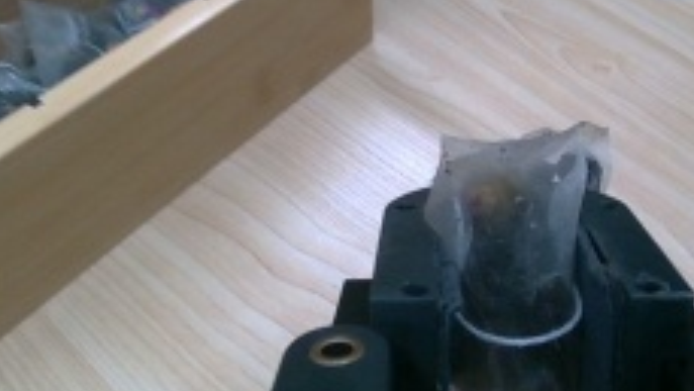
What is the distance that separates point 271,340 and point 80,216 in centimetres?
8.3

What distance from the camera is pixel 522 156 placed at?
0.092 metres

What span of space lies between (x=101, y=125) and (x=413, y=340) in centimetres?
18.9

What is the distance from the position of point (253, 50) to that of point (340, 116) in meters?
0.058

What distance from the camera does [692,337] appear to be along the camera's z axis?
67mm

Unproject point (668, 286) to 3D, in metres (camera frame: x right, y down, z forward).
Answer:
(0.037, 0.010, 0.071)

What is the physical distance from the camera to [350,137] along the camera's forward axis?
0.307m

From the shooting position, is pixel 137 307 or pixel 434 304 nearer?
pixel 434 304

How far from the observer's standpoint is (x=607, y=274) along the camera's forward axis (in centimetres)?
7.6

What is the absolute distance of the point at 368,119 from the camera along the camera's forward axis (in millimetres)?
311

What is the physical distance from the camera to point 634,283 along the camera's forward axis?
73 millimetres

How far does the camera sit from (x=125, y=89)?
9.29 inches

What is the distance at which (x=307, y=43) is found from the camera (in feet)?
0.979

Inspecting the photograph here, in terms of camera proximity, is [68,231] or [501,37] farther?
[501,37]

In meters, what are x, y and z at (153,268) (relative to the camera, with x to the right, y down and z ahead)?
(-0.075, 0.029, 0.275)

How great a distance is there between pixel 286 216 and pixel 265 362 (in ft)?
0.206

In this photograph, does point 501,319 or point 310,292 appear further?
point 310,292

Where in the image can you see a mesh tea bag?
(516, 228)
